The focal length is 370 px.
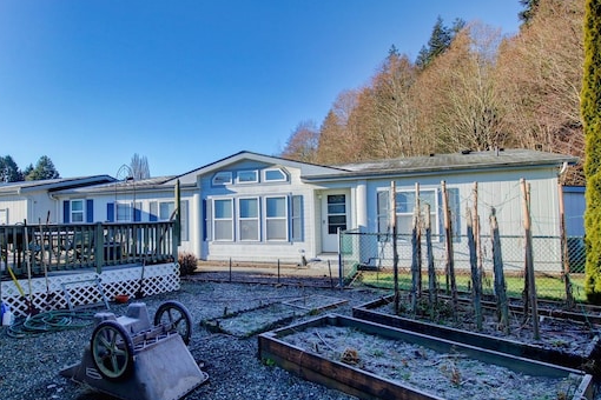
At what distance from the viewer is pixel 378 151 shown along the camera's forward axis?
23316 mm

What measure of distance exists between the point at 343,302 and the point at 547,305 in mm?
3346

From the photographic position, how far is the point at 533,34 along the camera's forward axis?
57.5 ft

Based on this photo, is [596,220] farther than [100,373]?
Yes

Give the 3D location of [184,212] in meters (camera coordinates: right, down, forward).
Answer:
(-4.39, 0.47, 13.45)

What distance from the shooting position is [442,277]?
9.92 m

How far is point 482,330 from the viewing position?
4.85 meters

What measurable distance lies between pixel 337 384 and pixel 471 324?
2718 mm

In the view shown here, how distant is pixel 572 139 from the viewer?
53.4 feet

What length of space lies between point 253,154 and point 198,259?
14.1ft

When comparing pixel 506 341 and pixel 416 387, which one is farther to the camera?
pixel 506 341

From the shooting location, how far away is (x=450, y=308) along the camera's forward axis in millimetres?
5707

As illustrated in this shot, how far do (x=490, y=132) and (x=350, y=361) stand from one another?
63.4 ft

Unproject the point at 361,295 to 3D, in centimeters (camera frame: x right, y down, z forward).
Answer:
(122, 197, 761)

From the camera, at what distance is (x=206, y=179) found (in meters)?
13.1

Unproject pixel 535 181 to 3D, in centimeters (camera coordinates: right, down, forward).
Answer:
(590, -46, 982)

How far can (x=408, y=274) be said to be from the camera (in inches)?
381

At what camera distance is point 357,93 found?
986 inches

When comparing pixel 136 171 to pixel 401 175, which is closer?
pixel 401 175

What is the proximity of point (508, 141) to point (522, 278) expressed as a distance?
41.3 ft

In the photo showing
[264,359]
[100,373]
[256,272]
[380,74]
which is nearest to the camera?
[100,373]

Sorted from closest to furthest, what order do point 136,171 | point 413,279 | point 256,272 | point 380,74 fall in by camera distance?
point 413,279, point 256,272, point 136,171, point 380,74

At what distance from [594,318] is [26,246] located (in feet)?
28.2
